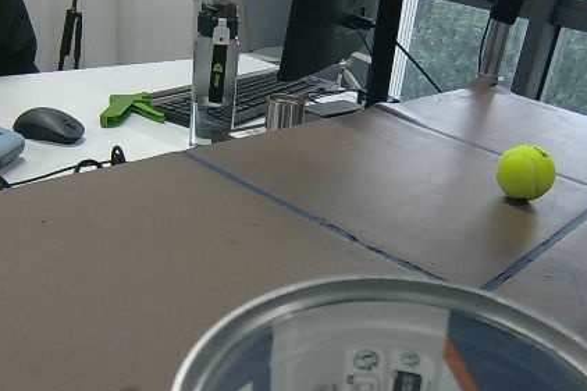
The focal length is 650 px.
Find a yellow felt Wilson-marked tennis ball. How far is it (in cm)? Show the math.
Pixel: (527, 170)
Endpoints: (497, 172), (555, 172)
Apparent size = 555 - 497 = 58 px
Real size ~ 6.6 cm
Depth = focal length * real size / apparent size = 650 * 6.6 / 58 = 74.0 cm
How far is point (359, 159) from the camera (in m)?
0.83
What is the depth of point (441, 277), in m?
0.58
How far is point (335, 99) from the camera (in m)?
1.40
